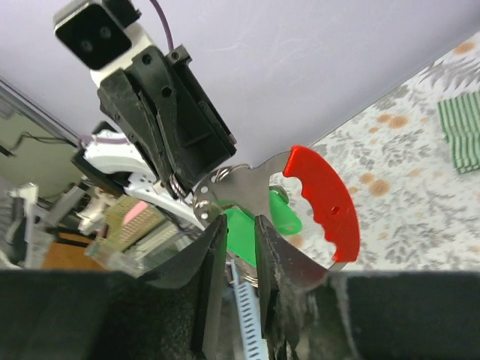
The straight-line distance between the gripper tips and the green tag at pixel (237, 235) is 1.3 cm.
